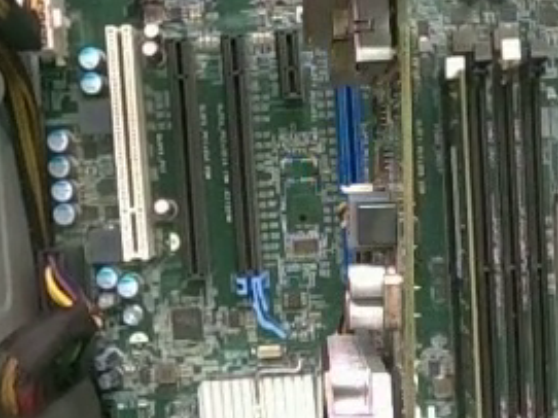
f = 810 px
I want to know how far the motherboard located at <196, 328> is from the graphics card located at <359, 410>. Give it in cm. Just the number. 18.6
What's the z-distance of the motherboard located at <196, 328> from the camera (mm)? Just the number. 313
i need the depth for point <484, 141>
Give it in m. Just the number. 0.304
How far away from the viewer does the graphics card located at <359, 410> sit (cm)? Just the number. 13.2
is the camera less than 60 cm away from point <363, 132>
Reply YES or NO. YES
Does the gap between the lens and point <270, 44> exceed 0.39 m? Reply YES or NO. NO
